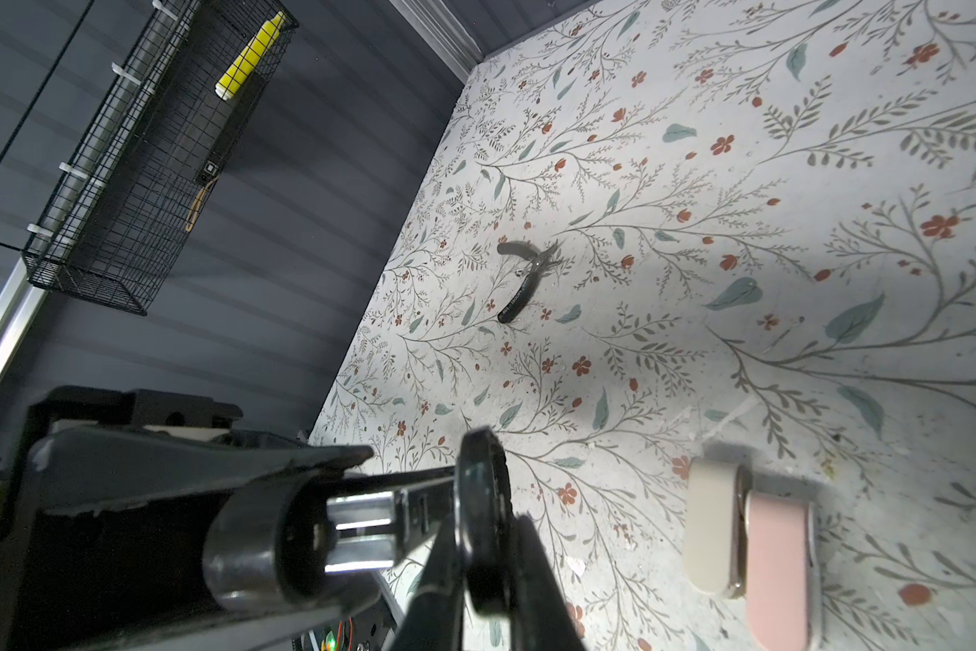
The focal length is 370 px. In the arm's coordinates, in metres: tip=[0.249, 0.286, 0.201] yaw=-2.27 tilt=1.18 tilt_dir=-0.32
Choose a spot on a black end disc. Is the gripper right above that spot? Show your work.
Black end disc: pixel (483, 505)
Where the gripper would land: (485, 536)
Offset right in the image ≈ 0.019 m
Offset up in the image ≈ 0.003 m
Image right, in the arm's axes = (cos(yaw), sin(yaw)) = (cos(-2.27), sin(-2.27)) = (-0.644, -0.765)
Image up, in the arm's axes = (-sin(yaw), cos(yaw)) = (0.765, -0.644)
Move = offset right × image right + offset up × image up = 0.019 × (-0.644, -0.765) + 0.003 × (0.765, -0.644) = (-0.010, -0.016) m
New position = tip + move = (0.249, 0.286) + (-0.010, -0.016) = (0.239, 0.270) m
Distance to move = √((-0.010)² + (-0.016)²) = 0.019 m
Lined up (within 0.02 m)? 0.019 < 0.02, so yes
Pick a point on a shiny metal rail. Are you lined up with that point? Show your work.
Shiny metal rail: pixel (364, 524)
Where the gripper would land: (485, 536)
Offset right in the image ≈ -0.008 m
Offset up in the image ≈ 0.002 m
Image right, in the arm's axes = (cos(yaw), sin(yaw)) = (cos(-2.27), sin(-2.27)) = (-0.644, -0.765)
Image up, in the arm's axes = (-sin(yaw), cos(yaw)) = (0.765, -0.644)
Move = offset right × image right + offset up × image up = -0.008 × (-0.644, -0.765) + 0.002 × (0.765, -0.644) = (0.007, 0.005) m
New position = tip + move = (0.249, 0.286) + (0.007, 0.005) = (0.256, 0.291) m
Distance to move = √(0.007² + 0.005²) = 0.009 m
Lined up (within 0.02 m)? 0.009 < 0.02, so yes
